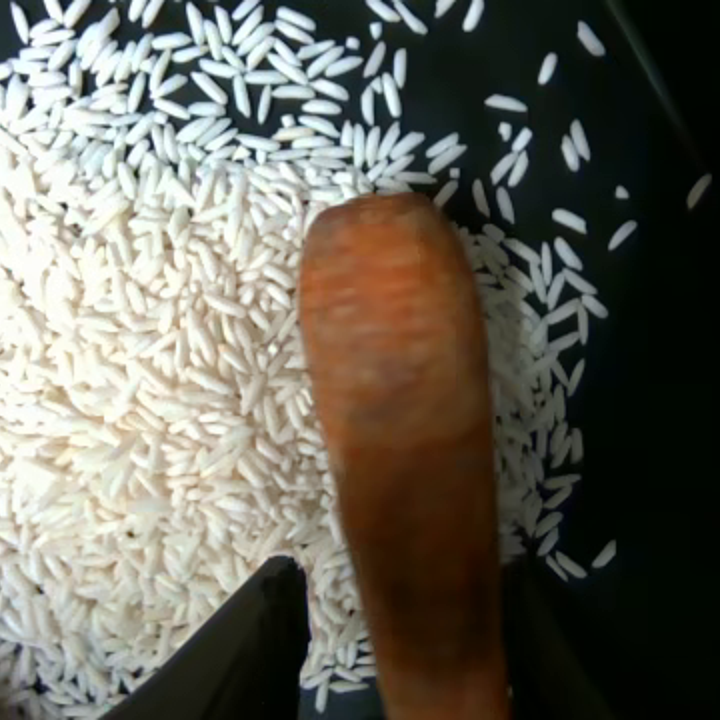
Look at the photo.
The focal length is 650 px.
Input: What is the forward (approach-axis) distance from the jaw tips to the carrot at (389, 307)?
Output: 7 millimetres.
